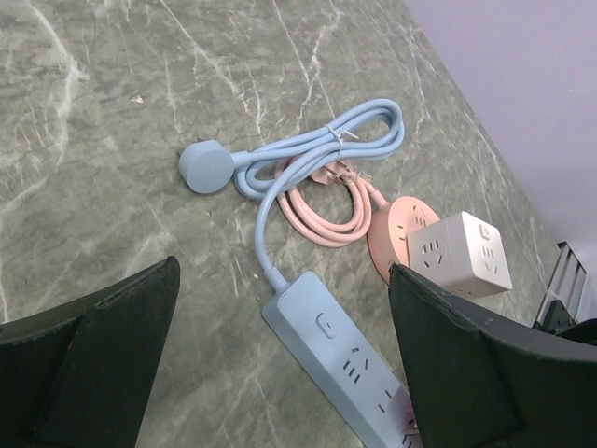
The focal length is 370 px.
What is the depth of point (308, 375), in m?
0.264
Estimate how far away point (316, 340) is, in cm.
24.6
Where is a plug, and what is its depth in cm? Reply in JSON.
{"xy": [407, 215], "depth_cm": 36.1}
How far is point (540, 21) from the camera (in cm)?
57.8
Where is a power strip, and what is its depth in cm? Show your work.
Pixel: (305, 316)
Edge pixels: (322, 391), (374, 349)
Size in pixels = sqrt((374 - 322)^2 + (391 - 349)^2) = 67 px
Real size: about 4.9 cm
Distance = focal length * real size / size in pixels = 370 * 4.9 / 67 = 27.1 cm
